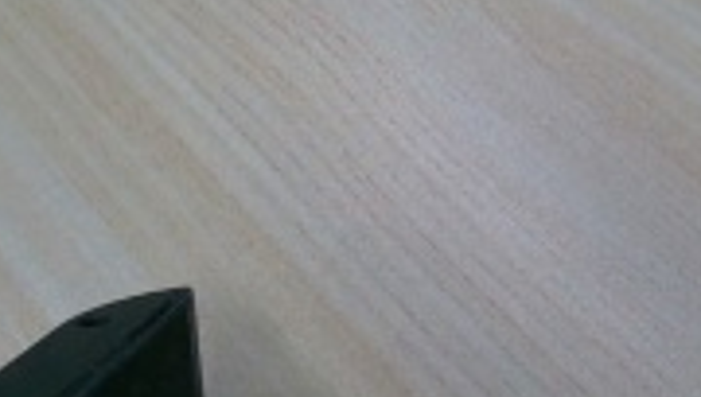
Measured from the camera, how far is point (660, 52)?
122mm

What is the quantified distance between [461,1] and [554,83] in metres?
0.021

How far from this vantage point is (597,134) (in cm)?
11.6

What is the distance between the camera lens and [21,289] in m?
0.119

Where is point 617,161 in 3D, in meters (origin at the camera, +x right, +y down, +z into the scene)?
(0.037, -0.005, 0.113)

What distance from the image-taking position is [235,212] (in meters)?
0.119

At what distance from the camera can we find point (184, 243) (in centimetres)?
11.8

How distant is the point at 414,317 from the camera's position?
0.106 m

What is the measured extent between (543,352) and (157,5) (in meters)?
0.083

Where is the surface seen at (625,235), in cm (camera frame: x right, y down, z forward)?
(3.6, 0.5, 10.7)

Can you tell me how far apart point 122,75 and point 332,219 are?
0.138 ft

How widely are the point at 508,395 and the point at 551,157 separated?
0.114 feet

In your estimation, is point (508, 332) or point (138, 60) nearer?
point (508, 332)

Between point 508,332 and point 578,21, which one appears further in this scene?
point 578,21

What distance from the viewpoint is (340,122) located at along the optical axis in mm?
124

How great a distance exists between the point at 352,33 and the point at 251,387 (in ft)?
0.186

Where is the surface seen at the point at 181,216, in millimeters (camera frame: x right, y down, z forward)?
(-22, 3, 120)

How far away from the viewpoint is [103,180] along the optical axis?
12.6 cm

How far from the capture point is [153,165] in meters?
0.126

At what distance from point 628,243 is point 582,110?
2.2 cm
